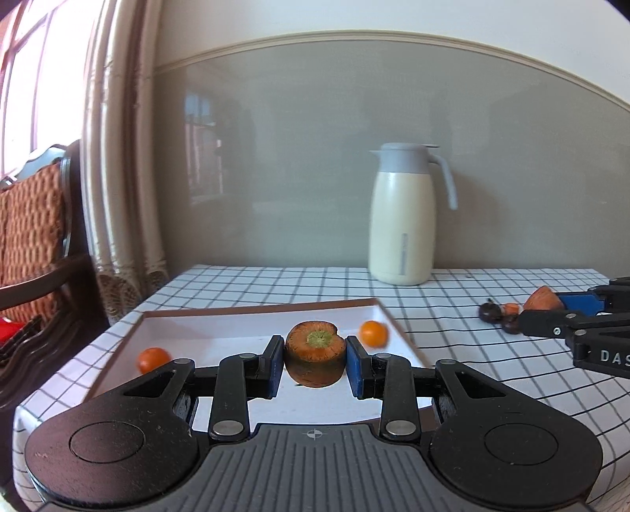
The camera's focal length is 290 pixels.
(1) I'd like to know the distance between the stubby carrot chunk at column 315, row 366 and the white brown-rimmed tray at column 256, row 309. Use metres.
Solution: 0.275 metres
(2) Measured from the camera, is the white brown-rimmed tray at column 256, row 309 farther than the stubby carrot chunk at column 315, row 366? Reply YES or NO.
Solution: YES
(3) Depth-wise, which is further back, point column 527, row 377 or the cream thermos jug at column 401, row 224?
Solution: The cream thermos jug at column 401, row 224
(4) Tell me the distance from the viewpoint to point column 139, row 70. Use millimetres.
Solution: 505 millimetres
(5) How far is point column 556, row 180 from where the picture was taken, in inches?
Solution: 22.0 inches
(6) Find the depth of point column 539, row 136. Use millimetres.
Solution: 531 millimetres
